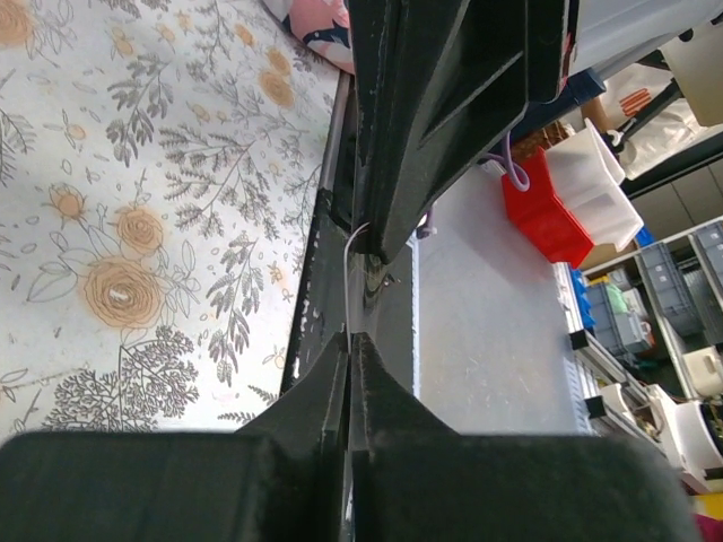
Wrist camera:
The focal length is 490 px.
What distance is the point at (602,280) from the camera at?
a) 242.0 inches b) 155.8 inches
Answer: b
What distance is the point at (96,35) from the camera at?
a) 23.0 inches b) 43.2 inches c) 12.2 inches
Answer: c
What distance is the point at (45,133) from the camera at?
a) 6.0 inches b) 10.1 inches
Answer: b
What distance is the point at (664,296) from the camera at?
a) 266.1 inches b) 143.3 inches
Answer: b
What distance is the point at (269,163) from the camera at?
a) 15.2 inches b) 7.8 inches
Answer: a
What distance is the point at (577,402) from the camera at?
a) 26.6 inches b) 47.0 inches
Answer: a
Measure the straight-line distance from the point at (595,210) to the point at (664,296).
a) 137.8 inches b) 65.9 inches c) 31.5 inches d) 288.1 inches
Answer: a
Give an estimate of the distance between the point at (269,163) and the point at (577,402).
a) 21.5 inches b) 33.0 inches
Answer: a
